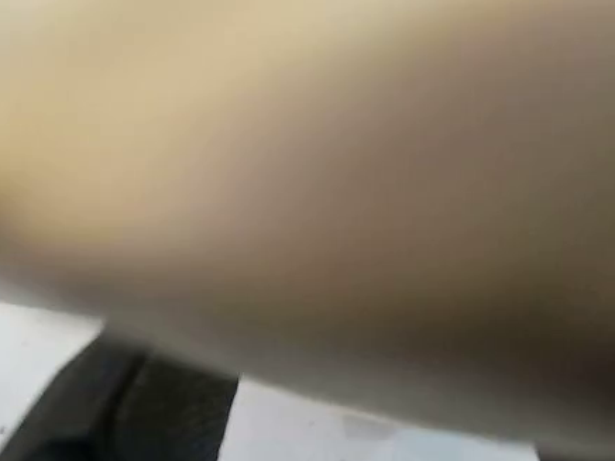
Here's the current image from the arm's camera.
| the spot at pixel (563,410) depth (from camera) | 8.2 centimeters |
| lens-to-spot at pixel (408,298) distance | 8.4 centimeters |
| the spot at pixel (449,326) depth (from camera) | 8.2 centimeters |
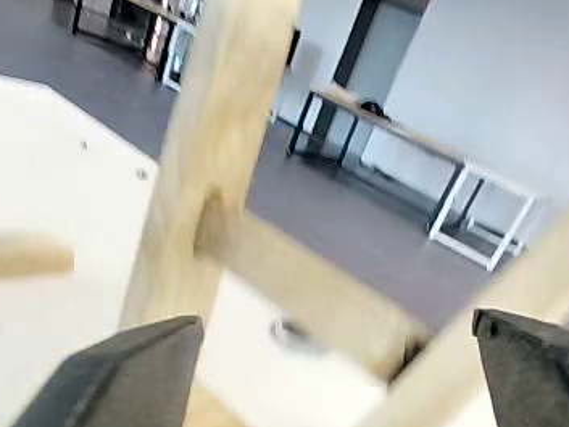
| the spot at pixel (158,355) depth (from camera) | 8.4 centimeters |
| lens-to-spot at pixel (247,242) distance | 21.1 centimeters |
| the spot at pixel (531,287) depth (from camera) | 13.0 centimeters |
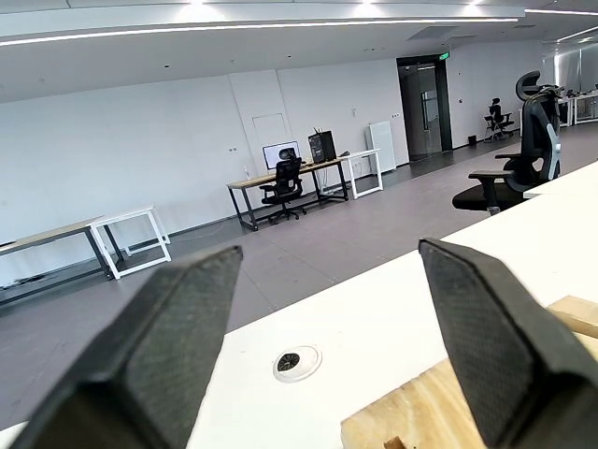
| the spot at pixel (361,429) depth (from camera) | 21.7 centimeters |
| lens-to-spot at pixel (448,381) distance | 23.8 centimeters |
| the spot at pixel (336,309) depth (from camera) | 44.7 centimeters |
